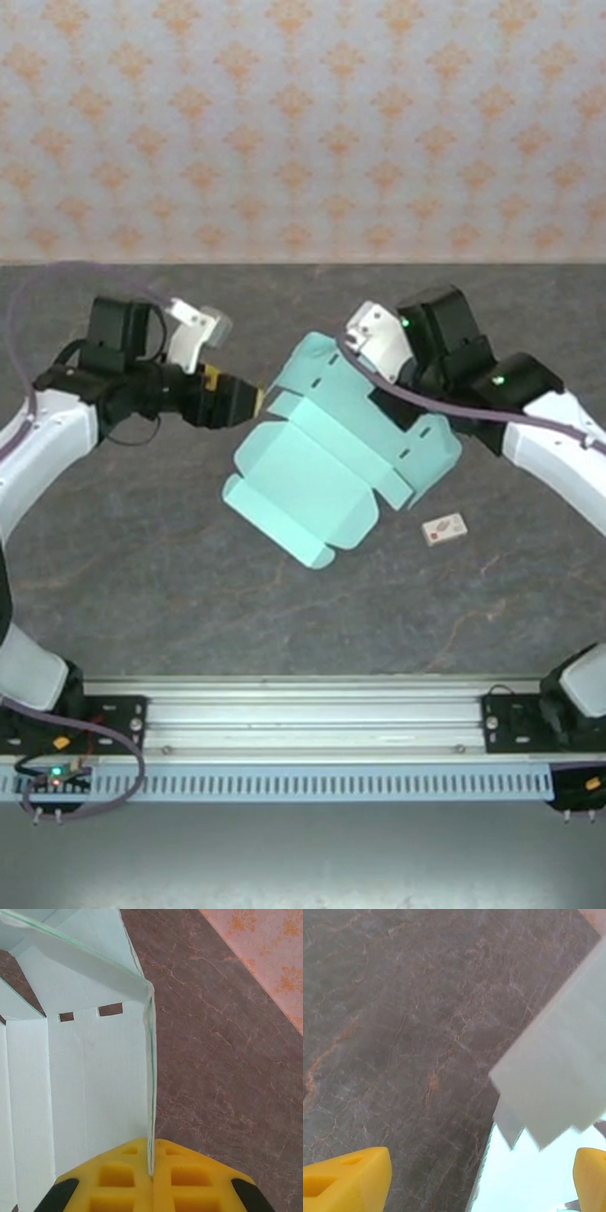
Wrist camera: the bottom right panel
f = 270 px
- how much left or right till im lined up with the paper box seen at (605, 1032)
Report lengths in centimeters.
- 4.0cm right.
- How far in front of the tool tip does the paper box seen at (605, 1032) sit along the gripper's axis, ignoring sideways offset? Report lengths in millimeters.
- Approx. 15mm.
